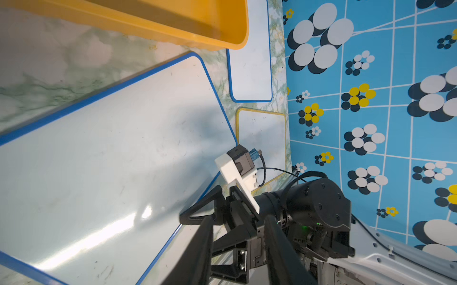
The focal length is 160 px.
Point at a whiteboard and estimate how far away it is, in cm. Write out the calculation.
Position in the image: (102, 174)
Edges: (77, 103), (149, 265)
Apparent span = √((149 - 77)² + (265 - 103)²) = 177 px
Physical span ≈ 22.6 cm
Distance = focal length × physical span / apparent span = 160 × 22.6 / 177 = 20.4 cm
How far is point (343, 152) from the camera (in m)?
0.625
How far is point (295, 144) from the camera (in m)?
0.732
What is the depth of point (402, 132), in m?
0.509
